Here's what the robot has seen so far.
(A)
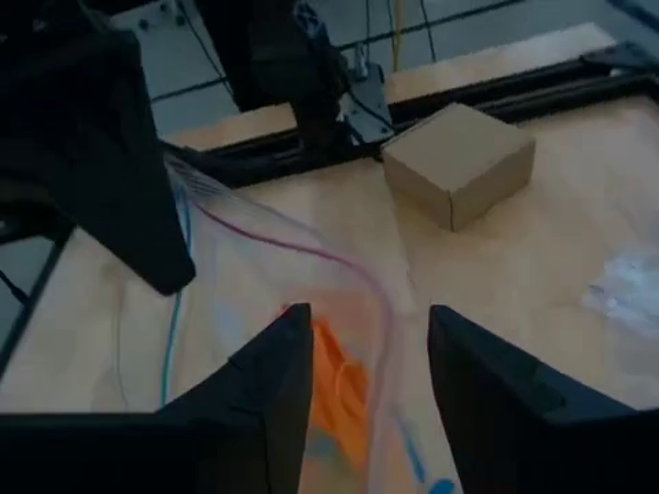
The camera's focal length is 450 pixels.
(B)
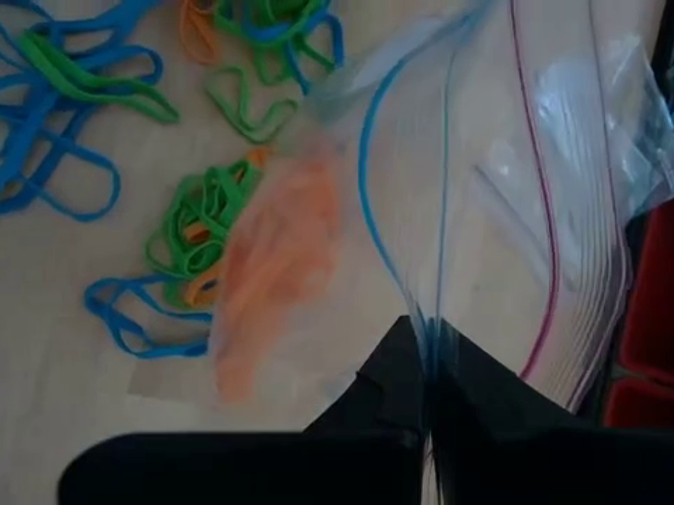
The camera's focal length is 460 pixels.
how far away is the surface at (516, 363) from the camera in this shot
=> 38.5cm
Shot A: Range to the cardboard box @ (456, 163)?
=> 41.9cm
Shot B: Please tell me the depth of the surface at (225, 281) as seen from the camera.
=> 26.1cm
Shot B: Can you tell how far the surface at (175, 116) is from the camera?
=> 25.7cm
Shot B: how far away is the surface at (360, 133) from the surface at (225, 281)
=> 12.9cm
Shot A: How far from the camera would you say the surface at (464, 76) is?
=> 60.6cm
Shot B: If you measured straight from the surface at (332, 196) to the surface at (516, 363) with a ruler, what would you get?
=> 22.7cm
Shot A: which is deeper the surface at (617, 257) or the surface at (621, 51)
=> the surface at (621, 51)
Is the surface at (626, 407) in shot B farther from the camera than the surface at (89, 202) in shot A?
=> yes
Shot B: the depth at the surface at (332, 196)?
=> 29.3cm
